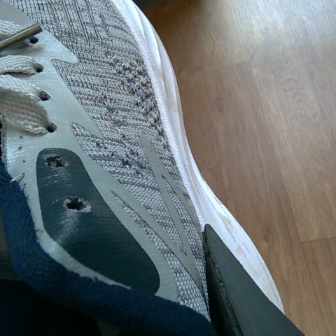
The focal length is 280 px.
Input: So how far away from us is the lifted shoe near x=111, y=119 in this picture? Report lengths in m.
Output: 0.090 m
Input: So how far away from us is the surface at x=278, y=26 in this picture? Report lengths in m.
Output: 0.628 m
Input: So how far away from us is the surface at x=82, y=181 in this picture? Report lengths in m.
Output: 0.067 m
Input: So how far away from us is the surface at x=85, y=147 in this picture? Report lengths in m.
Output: 0.076 m
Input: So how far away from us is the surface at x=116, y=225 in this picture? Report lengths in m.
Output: 0.064 m
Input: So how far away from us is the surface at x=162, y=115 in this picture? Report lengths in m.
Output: 0.118 m
